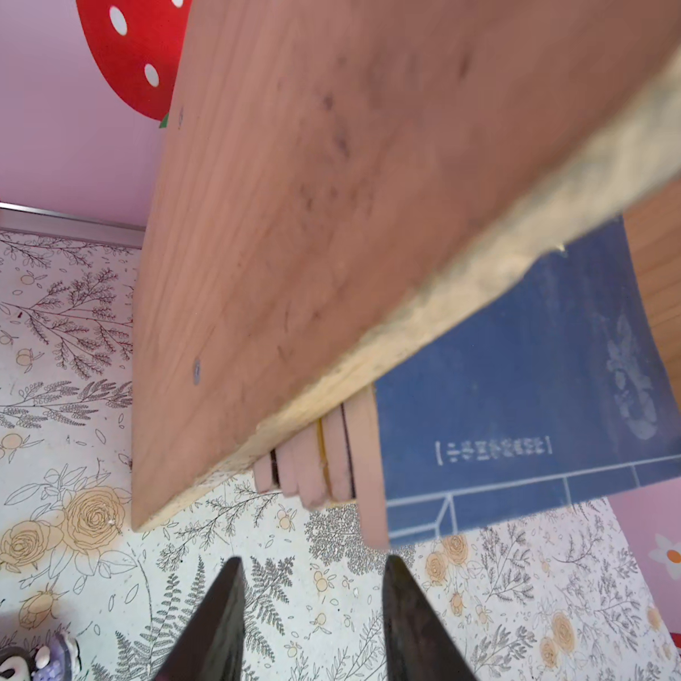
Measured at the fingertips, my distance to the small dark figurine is 228 mm.
